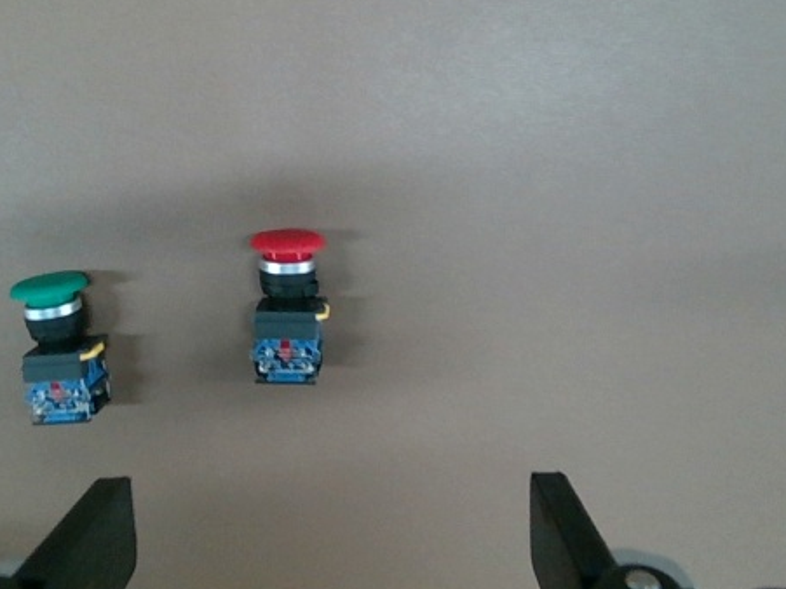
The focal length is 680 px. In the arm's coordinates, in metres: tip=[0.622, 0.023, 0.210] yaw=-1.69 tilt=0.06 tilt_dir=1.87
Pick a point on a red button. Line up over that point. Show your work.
Red button: pixel (281, 246)
Where the gripper would land: (376, 295)
Gap right in the picture: about -0.046 m
Gap up in the picture: about 0.032 m
Picture right, in the arm's axes = (cos(yaw), sin(yaw)) = (cos(-1.69), sin(-1.69)) = (-0.119, -0.993)
Picture up, in the arm's axes = (-sin(yaw), cos(yaw)) = (0.993, -0.119)
Move = gap right * picture right + gap up * picture up = -0.046 * (-0.119, -0.993) + 0.032 * (0.993, -0.119) = (0.037, 0.042) m
New position = tip + move = (0.622, 0.023) + (0.037, 0.042) = (0.659, 0.065) m
Distance to move = sqrt(0.037^2 + 0.042^2) = 0.056 m
Already lined up (within 0.02 m)? 0.056 >= 0.02, so no
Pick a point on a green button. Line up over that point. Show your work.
Green button: pixel (49, 290)
Where the gripper would land: (376, 295)
Gap right in the picture: about -0.167 m
Gap up in the picture: about 0.010 m
Picture right, in the arm's axes = (cos(yaw), sin(yaw)) = (cos(-1.69), sin(-1.69)) = (-0.119, -0.993)
Picture up, in the arm's axes = (-sin(yaw), cos(yaw)) = (0.993, -0.119)
Move = gap right * picture right + gap up * picture up = -0.167 * (-0.119, -0.993) + 0.010 * (0.993, -0.119) = (0.030, 0.165) m
New position = tip + move = (0.622, 0.023) + (0.030, 0.165) = (0.652, 0.188) m
Distance to move = sqrt(0.030^2 + 0.165^2) = 0.168 m
Already lined up (within 0.02 m)? 0.168 >= 0.02, so no
